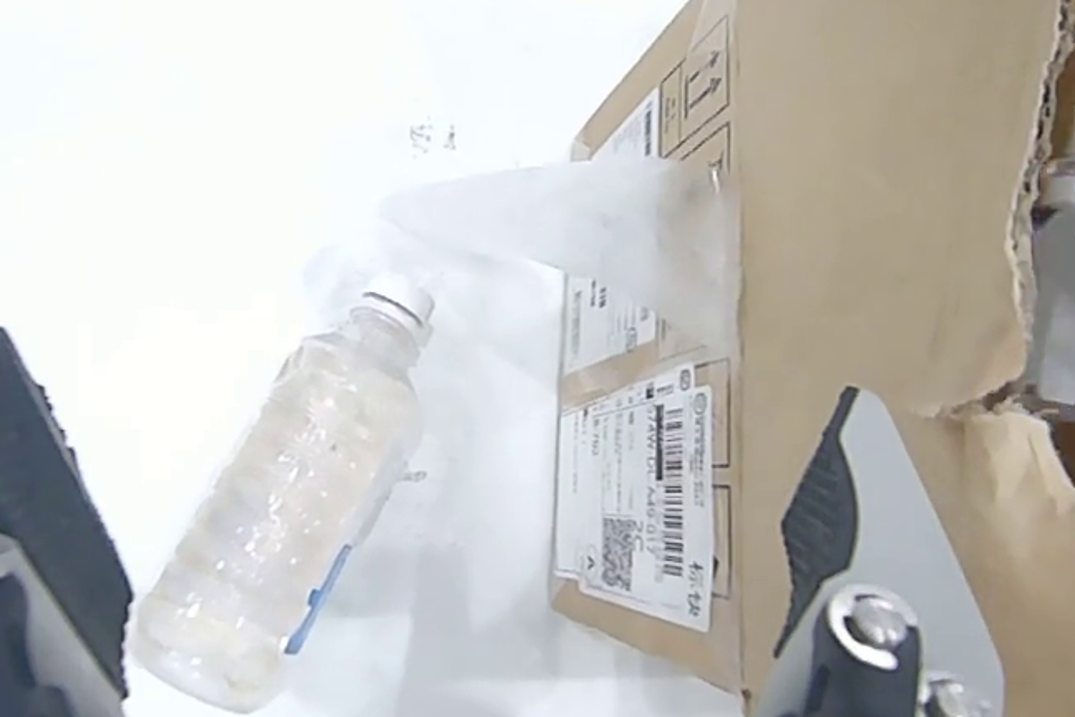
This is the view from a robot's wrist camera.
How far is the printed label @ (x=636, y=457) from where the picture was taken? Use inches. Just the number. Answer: 11.3
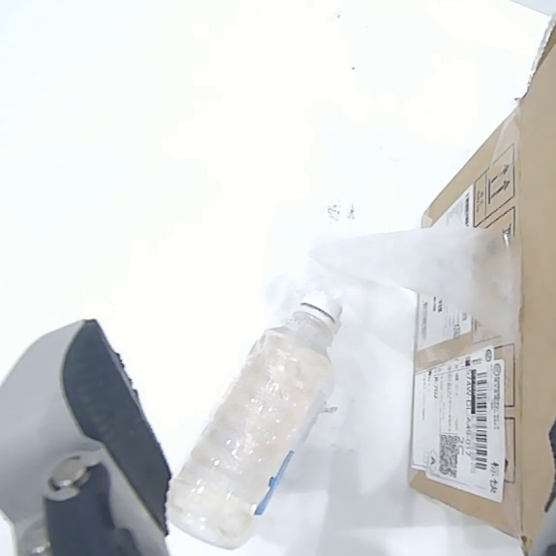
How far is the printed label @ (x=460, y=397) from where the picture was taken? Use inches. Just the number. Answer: 11.0
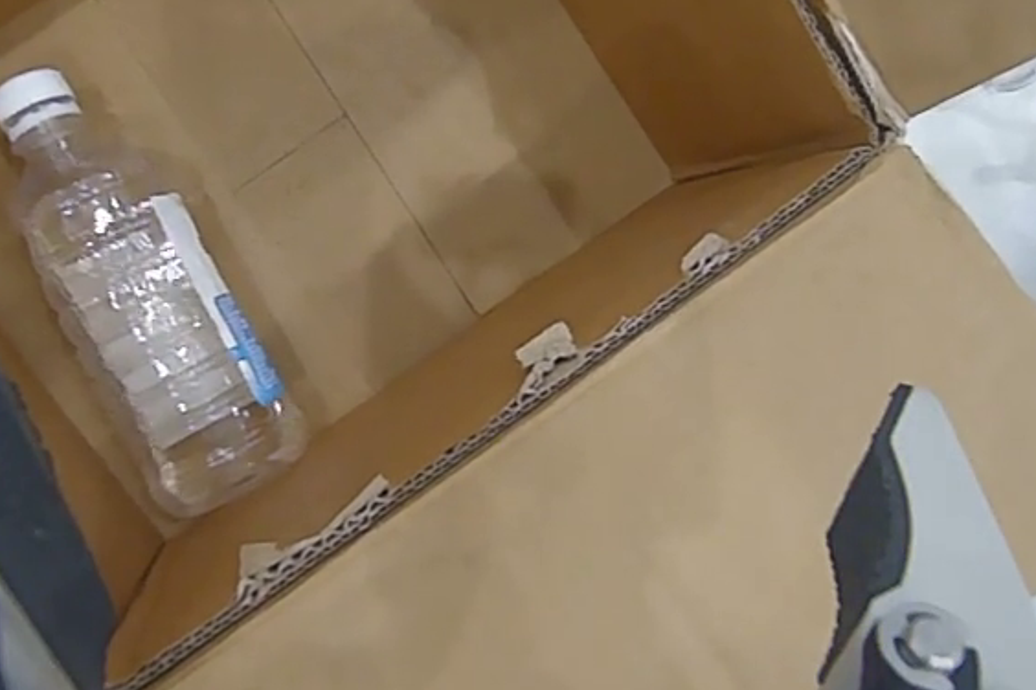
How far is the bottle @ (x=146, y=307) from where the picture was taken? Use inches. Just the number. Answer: 13.3
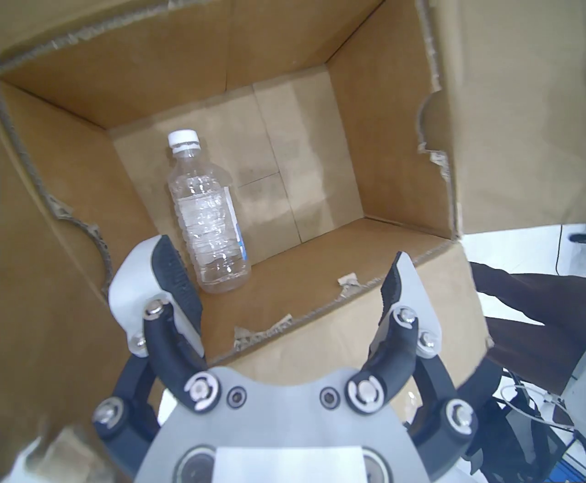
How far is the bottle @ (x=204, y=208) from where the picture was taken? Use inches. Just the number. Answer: 9.5
